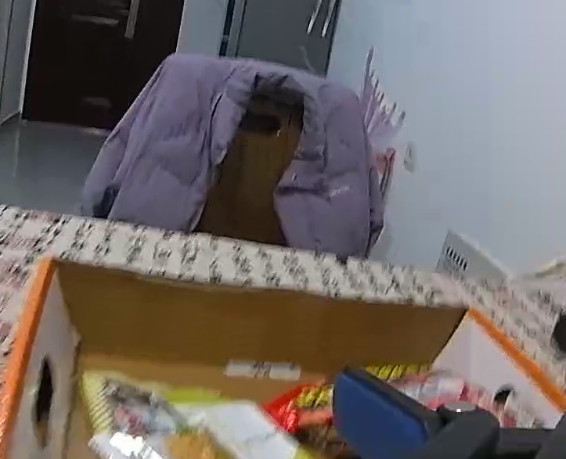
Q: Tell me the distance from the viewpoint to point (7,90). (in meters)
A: 3.97
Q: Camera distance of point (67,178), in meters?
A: 3.25
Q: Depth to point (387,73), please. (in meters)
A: 2.29
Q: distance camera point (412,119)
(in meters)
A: 2.03
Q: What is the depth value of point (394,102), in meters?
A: 2.21
